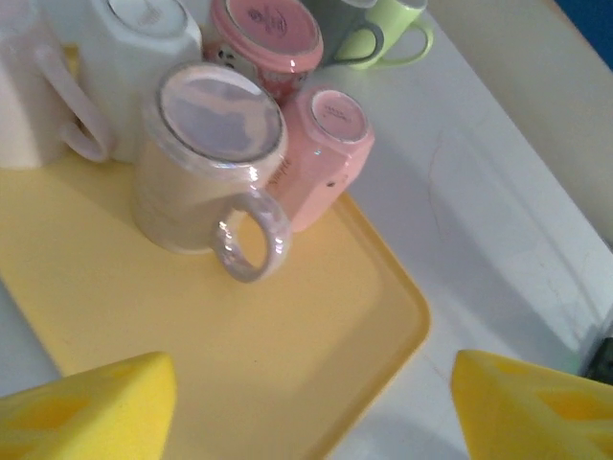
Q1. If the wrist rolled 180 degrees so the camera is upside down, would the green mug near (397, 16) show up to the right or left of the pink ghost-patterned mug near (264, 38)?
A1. Left.

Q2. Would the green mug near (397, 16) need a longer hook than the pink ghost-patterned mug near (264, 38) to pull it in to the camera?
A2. Yes.

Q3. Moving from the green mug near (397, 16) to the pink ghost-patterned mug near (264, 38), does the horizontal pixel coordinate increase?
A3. No.

